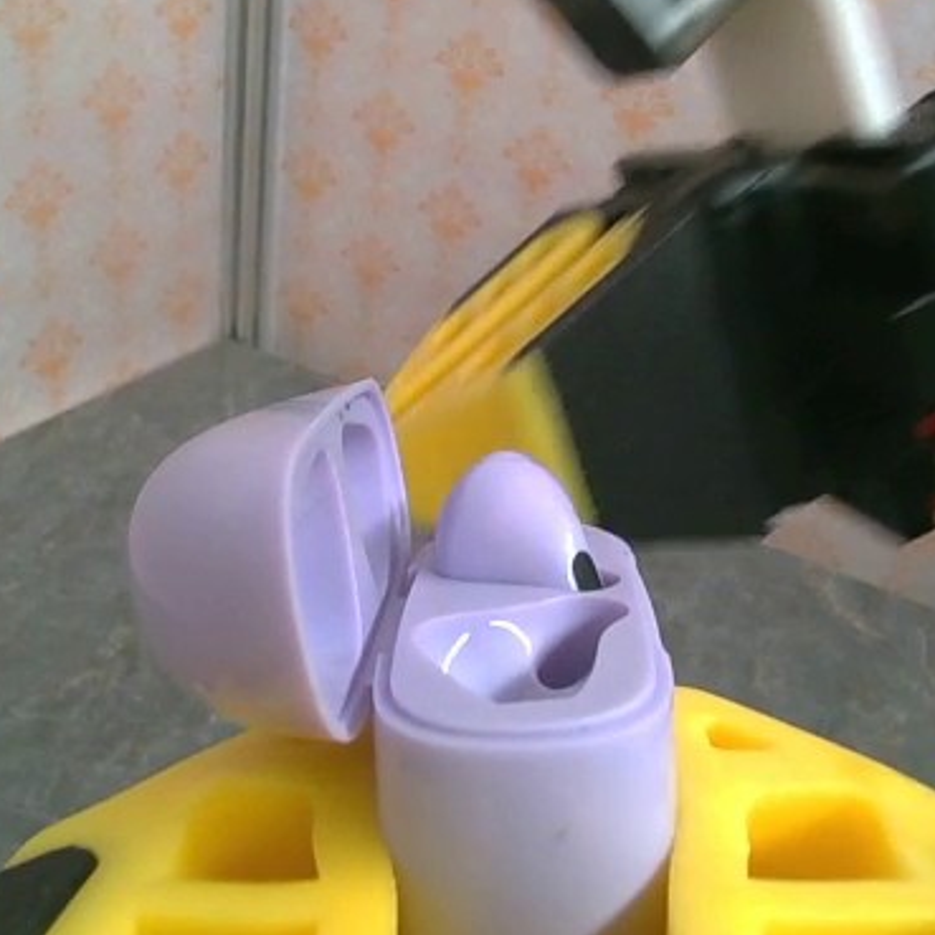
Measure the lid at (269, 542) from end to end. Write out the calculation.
Real size: about 2.3 cm
Opposite edges: (269, 409), (269, 731)
Size in the image = 731 - 409 = 322 px
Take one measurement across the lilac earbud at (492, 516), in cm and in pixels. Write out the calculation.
Real size: about 1.1 cm
Opposite edges: (442, 512), (578, 524)
Size in the image = sqrt((578 - 442)^2 + (524 - 512)^2) = 137 px
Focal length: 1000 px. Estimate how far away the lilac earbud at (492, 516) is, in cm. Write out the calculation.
Distance from the camera = focal length * real size / size in the image = 1000 * 1.1 / 137 = 8.0 cm
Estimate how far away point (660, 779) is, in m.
0.06
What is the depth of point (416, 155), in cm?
82.3
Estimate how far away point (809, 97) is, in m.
0.18
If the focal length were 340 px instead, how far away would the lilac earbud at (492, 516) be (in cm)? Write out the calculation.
Distance from the camera = focal length * real size / size in the image = 340 * 1.1 / 137 = 2.7 cm
